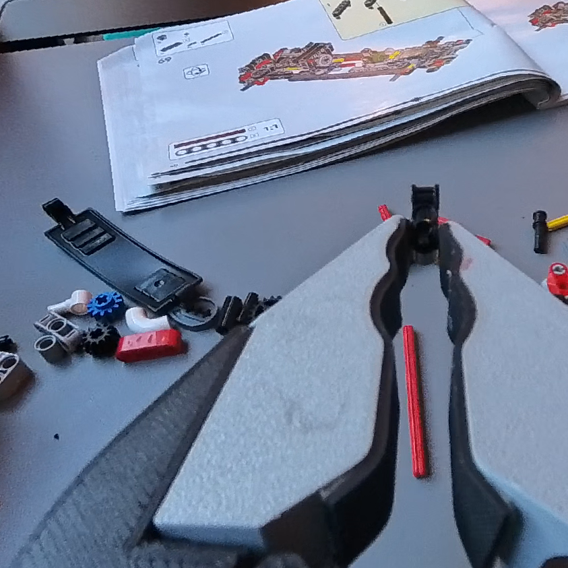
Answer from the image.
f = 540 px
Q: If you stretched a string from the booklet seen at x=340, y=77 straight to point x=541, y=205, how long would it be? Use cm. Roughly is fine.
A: 16
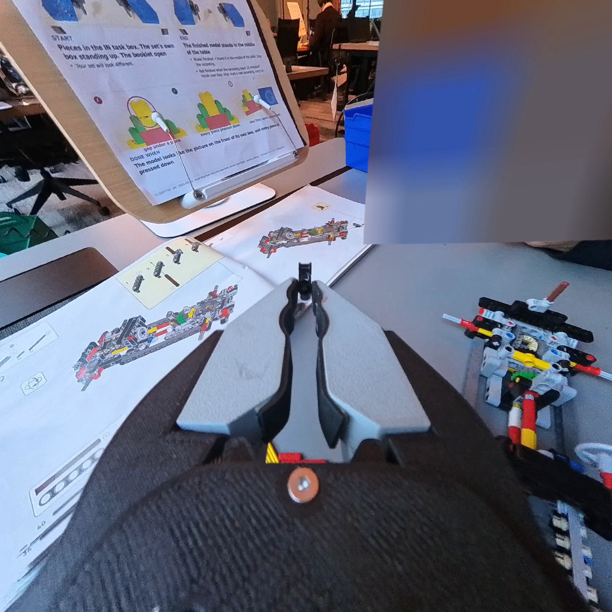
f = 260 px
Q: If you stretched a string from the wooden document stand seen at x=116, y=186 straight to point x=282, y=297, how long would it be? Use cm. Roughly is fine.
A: 27
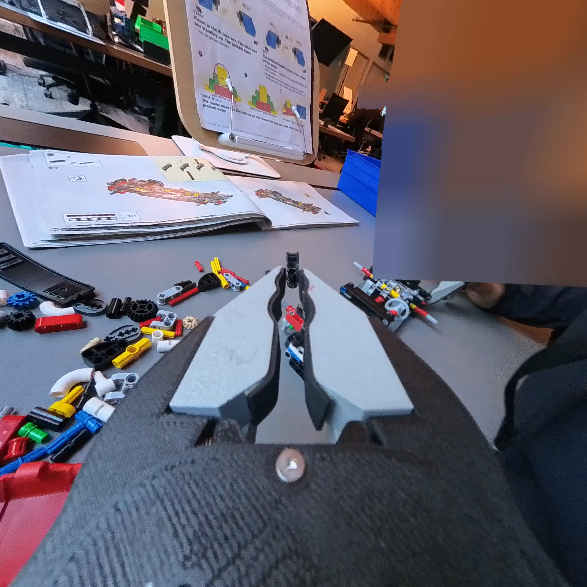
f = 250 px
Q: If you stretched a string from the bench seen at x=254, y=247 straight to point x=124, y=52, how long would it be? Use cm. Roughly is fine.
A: 149
